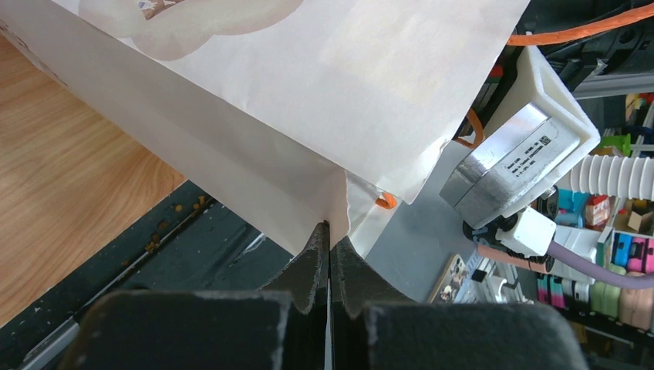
**What's the camera-distance offset of the point at x=25, y=319 beyond the point at x=588, y=25?**
11.5 centimeters

**How far from the camera would you say the point at x=141, y=267 is?**
30.1 centimeters

**What distance separates the point at x=240, y=256 from the camera?**
35.8 centimeters

**How far is the point at x=562, y=183 from where the picture was taken?**
75.0 centimeters

**What's the length of the vector from the point at x=25, y=319 to the point at x=240, y=256?**
17.6 centimeters

**distance camera the point at x=26, y=165**
24.1 centimeters

**What's the depth to the point at x=38, y=295?**
25.3 centimeters

**How far from the point at x=26, y=165 is the point at x=562, y=183?**
90.2 centimeters

